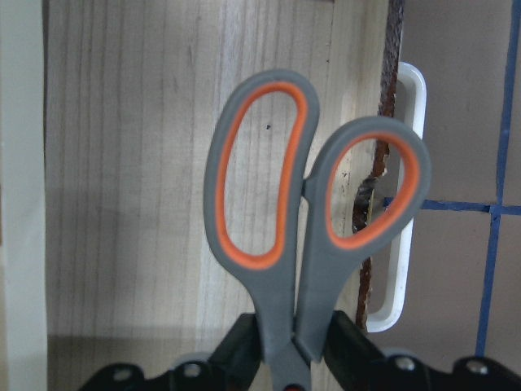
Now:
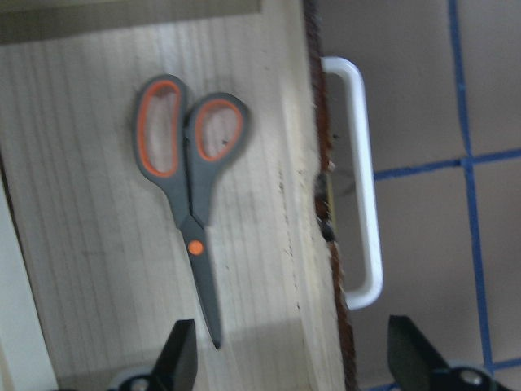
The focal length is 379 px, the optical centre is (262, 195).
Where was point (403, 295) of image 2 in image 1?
[403, 330]
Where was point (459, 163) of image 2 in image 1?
[488, 209]
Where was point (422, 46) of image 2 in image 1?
[476, 82]
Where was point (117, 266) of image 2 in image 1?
[128, 230]
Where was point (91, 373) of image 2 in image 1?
[73, 337]
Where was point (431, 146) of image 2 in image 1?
[464, 184]
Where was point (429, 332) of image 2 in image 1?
hidden
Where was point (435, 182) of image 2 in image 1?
[460, 222]
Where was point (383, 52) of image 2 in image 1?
[436, 80]
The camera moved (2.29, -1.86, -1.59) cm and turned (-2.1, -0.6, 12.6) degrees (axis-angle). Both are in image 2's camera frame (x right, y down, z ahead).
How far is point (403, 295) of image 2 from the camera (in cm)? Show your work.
Match in image 1: (403, 330)
Lens distortion: small
With the camera's turn undone = (403, 330) rotated by (2.1, 0.6, -12.6) degrees = (430, 281)
Disparity in x = 430 − 403 = 27 px
Pixels from centre = 430 − 262 = 168 px
Depth = (focal length × move right − pixels from centre × move ahead) / disparity = (379 × 2.29 − 168 × (-1.59)) / 27 = (867.91 − (-267.12)) / 27 = 1135.03 / 27 = 42.0 cm
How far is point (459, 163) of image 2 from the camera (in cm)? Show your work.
Match in image 1: (488, 209)
Lens distortion: small
With the camera's turn undone = (488, 209) rotated by (2.1, 0.6, -12.6) degrees = (490, 145)
Disparity in x = 490 − 459 = 31 px
Pixels from centre = 490 − 262 = 228 px
Depth = (focal length × move right − pixels from centre × move ahead) / disparity = (379 × 2.29 − 228 × (-1.59)) / 31 = (867.91 − (-362.52)) / 31 = 1230.43 / 31 = 39.7 cm
